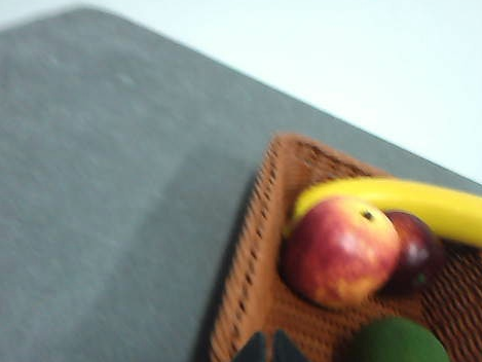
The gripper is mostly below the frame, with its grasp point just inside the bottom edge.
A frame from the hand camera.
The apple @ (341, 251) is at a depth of 28.2 centimeters.
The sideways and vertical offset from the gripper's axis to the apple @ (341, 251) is 4.3 centimeters to the right and 3.8 centimeters down.
